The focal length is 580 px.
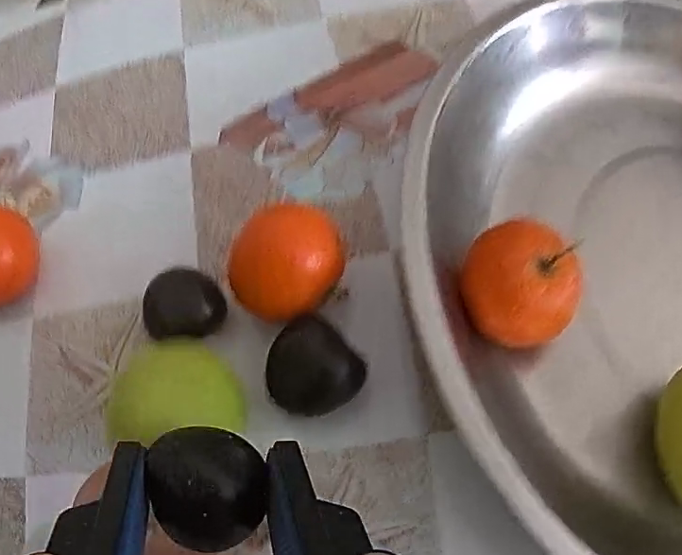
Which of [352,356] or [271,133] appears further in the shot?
[271,133]

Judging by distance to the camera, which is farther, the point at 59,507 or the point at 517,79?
the point at 517,79

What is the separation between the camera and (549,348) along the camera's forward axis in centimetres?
17.4

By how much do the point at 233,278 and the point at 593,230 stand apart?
0.126m

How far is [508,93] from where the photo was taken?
0.662ft

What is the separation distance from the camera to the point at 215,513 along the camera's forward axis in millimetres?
104

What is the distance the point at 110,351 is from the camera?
0.186m

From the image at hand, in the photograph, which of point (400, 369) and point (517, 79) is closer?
point (400, 369)

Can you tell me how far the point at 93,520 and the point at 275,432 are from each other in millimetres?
89

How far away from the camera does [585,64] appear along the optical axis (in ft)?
0.697

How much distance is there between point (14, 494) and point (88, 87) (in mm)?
185

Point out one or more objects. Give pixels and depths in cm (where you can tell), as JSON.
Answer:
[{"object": "green apple", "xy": [176, 394]}, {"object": "metal tray", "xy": [431, 321], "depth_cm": 14.8}, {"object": "small dark plum", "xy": [209, 489], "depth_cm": 10.4}]

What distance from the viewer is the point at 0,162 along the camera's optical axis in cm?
23.2

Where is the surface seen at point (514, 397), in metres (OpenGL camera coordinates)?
(0.052, -0.034, -0.162)

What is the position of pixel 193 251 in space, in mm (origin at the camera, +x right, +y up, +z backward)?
(-52, 10, -201)

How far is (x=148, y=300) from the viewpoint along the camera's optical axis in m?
0.175

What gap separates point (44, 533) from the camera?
0.158 m

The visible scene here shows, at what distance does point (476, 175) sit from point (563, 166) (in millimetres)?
39
